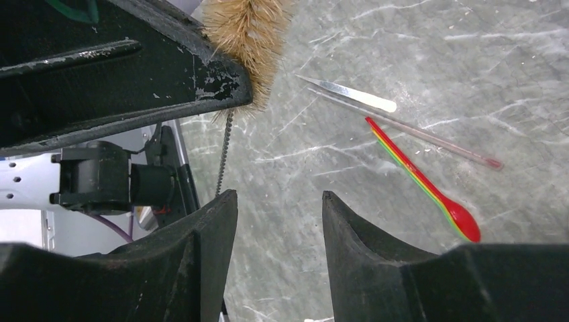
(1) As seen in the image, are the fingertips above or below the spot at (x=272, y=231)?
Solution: above
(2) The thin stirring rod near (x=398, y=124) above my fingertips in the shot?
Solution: yes
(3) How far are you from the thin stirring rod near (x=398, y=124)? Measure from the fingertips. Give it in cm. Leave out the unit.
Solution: 17.9
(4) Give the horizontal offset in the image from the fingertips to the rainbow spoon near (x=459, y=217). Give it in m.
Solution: right: 0.145
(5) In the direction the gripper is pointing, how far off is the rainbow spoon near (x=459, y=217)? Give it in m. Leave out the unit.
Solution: 0.036
